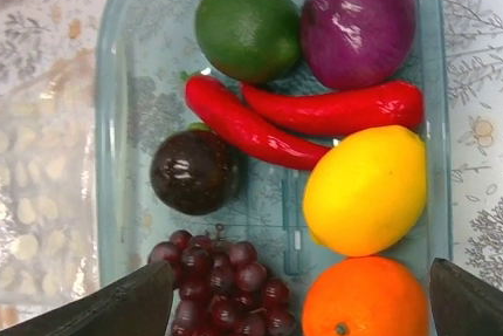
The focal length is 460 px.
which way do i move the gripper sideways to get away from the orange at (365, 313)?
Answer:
left
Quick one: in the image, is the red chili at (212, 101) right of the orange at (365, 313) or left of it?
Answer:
left
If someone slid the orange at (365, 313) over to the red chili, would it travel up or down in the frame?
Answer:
up
